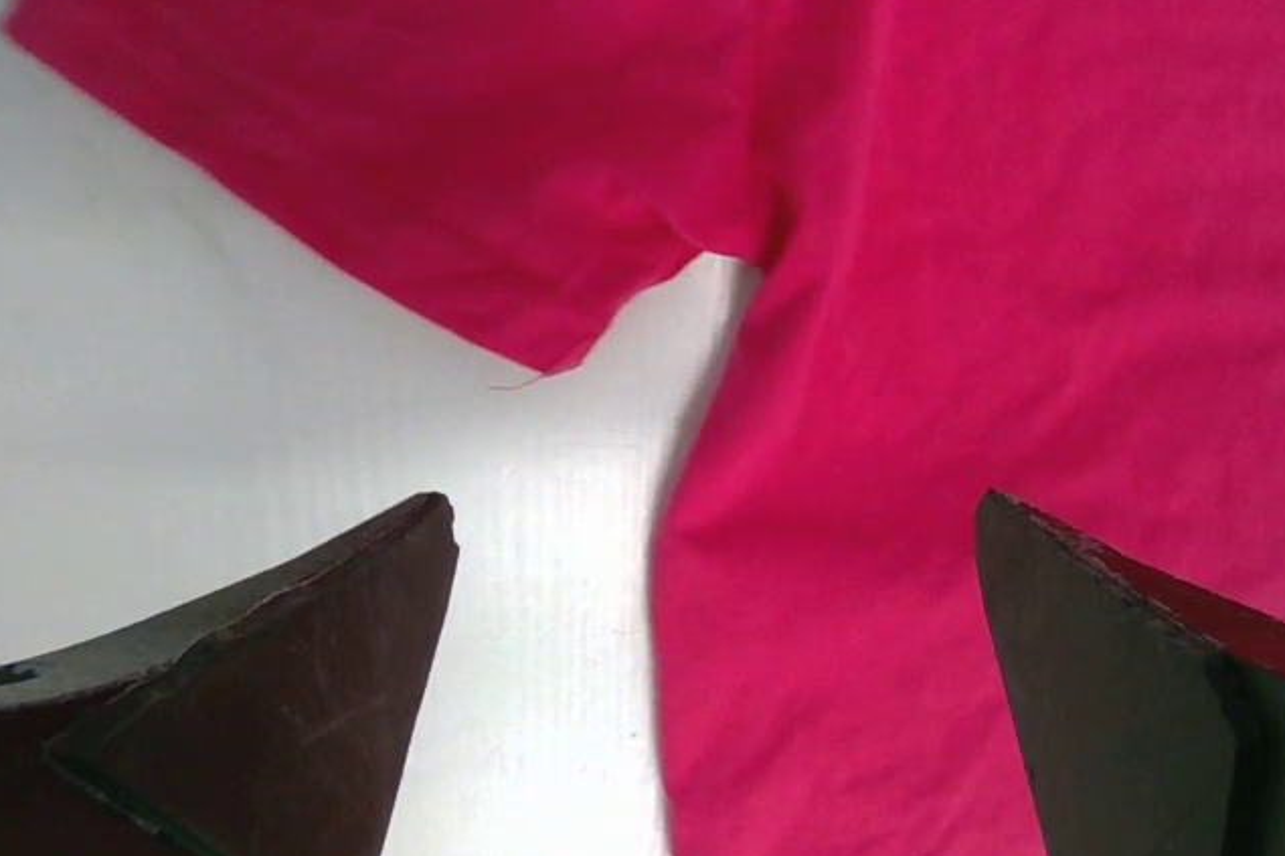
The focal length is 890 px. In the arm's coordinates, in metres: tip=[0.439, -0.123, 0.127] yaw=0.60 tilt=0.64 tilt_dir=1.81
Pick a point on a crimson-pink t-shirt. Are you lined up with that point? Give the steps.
Crimson-pink t-shirt: at (1130, 164)
Spot straight below the gripper: (613, 365)
Error right in the picture: about 0.159 m
Error up in the picture: about 0.056 m
Picture right, in the arm's axes = (cos(yaw), sin(yaw)) = (cos(0.60), sin(0.60)) = (0.825, 0.565)
Picture up, in the arm's axes = (-sin(yaw), cos(yaw)) = (-0.565, 0.825)
Move = error right * picture right + error up * picture up = 0.159 * (0.825, 0.565) + 0.056 * (-0.565, 0.825) = (0.100, 0.136) m
New position = tip + move = (0.439, -0.123) + (0.100, 0.136) = (0.539, 0.013) m
Distance to move = sqrt(0.100^2 + 0.136^2) = 0.169 m
Lined up (within 0.02 m)? 0.169 >= 0.02, so no
